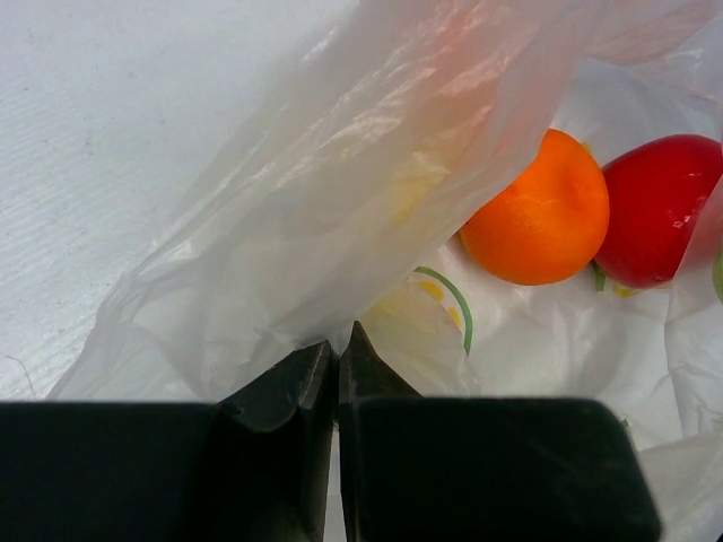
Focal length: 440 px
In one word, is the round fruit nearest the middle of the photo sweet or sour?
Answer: Unknown
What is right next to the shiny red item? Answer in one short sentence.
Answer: A round orange fruit is next to the shiny red item.
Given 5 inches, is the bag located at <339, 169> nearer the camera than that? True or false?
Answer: false
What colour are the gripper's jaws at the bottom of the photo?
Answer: Black
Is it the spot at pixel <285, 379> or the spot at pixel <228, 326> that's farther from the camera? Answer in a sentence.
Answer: Comparing how far the spot at pixel <285, 379> and the spot at pixel <228, 326> are from the camera, the farther is the spot at pixel <228, 326>.
